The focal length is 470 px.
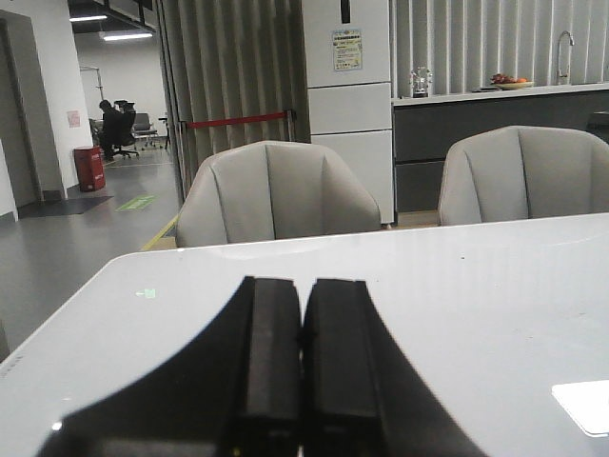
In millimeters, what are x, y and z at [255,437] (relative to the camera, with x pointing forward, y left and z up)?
(72, 8, -35)

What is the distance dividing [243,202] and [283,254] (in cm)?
38.4

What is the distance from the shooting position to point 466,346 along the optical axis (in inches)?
20.04

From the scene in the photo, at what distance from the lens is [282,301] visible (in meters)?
0.11

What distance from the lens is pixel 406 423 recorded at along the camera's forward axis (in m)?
0.07

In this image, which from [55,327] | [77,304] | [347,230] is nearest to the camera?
[55,327]

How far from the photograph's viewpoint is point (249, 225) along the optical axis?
1.20 m

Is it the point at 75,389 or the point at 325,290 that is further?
the point at 75,389

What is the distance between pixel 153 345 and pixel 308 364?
0.53m

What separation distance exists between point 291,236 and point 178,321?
622 millimetres

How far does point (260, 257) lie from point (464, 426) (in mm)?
505

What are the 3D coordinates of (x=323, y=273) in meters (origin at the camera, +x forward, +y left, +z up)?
(0.741, -0.028, -0.105)

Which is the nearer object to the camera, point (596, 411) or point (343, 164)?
point (596, 411)

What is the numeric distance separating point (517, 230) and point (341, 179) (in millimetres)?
443

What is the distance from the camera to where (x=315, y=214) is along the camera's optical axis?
1199mm

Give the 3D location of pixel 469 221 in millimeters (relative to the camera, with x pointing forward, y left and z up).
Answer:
(1067, -374, -32)

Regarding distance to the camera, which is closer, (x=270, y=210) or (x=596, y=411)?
(x=596, y=411)

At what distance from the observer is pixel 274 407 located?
2.97 inches

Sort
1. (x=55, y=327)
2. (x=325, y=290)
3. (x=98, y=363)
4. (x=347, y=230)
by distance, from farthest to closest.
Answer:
(x=347, y=230)
(x=55, y=327)
(x=98, y=363)
(x=325, y=290)

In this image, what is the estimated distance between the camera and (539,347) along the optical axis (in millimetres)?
495

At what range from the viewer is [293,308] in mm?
105

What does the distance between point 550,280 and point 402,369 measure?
2.188ft

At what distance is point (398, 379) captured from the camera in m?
0.08
